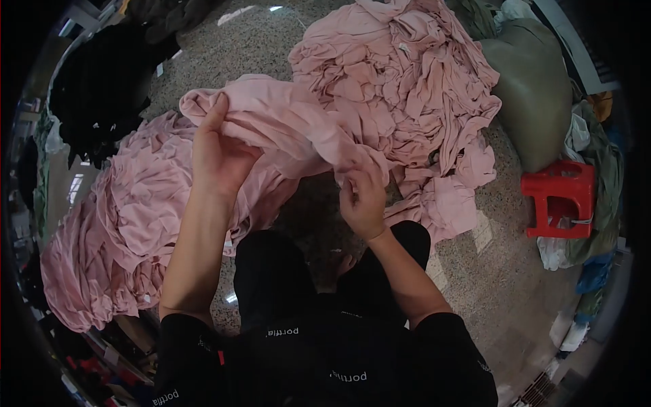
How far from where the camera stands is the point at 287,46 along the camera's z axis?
671mm

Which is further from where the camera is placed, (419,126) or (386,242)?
(419,126)

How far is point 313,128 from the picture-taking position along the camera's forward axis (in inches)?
9.56

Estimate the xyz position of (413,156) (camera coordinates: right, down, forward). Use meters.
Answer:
(0.308, -0.146, 0.646)

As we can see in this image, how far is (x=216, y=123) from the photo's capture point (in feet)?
0.67

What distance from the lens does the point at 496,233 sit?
0.79 metres

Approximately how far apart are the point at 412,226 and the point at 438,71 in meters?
0.52

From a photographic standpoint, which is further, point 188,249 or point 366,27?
point 366,27

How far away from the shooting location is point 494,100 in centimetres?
53.4

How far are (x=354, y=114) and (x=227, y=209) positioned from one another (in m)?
0.50

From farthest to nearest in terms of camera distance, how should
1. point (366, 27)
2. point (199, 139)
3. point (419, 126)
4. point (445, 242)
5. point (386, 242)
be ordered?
point (445, 242) → point (419, 126) → point (366, 27) → point (386, 242) → point (199, 139)

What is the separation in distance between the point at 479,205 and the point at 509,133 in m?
0.49

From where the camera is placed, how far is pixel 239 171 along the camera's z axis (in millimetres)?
224

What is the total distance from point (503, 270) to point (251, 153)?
4.541ft

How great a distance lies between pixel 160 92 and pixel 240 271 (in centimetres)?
89.3

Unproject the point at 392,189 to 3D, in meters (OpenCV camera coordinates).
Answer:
(0.261, -0.036, 0.737)

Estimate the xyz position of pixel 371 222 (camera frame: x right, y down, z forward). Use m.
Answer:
(0.079, 0.036, 0.325)

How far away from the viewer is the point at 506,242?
792 millimetres

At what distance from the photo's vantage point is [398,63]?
1.617 ft

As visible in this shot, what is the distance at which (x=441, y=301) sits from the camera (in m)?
0.29

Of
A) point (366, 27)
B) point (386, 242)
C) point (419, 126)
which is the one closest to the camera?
point (386, 242)

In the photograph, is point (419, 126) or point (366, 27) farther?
point (419, 126)

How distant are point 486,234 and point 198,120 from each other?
1154 millimetres
